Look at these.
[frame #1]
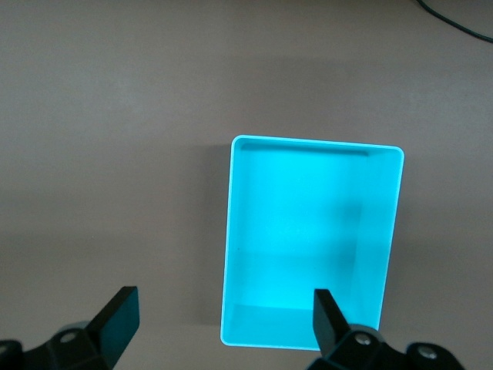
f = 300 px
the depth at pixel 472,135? 50.7 cm
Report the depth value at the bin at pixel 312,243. 53.7 cm
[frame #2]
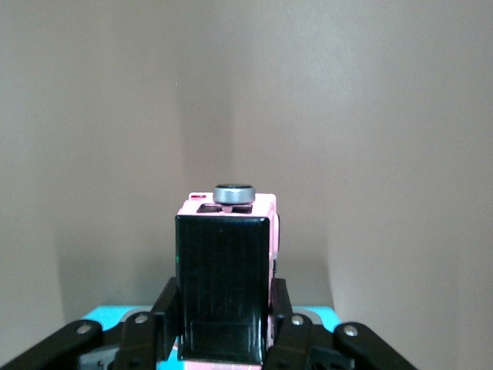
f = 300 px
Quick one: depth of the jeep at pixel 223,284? 13.0 cm
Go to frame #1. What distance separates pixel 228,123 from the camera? 50.7 cm
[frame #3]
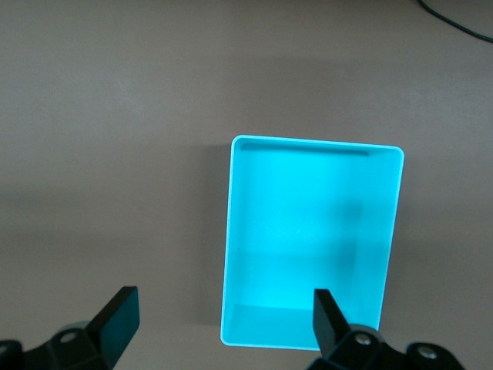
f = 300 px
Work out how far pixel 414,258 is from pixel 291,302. 23.7 cm
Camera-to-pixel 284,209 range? 52.9 cm
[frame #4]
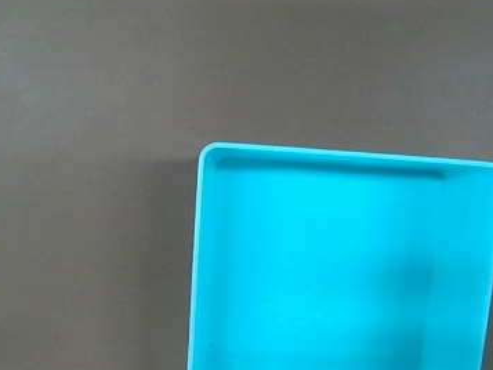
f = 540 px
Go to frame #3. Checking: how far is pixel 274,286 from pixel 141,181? 30.5 cm
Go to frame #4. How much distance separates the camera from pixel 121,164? 51.5 cm
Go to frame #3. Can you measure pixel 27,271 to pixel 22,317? 9.3 cm
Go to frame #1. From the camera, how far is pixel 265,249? 54.0 cm
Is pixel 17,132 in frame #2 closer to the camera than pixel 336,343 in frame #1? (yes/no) no
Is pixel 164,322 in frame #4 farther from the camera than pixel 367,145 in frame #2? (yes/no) yes
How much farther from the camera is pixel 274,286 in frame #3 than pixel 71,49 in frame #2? 21.0 cm
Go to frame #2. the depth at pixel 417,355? 35.7 cm
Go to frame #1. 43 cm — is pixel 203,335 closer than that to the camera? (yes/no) no
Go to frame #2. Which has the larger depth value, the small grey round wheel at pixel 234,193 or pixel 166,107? pixel 166,107
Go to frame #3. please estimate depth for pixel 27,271 54.8 cm
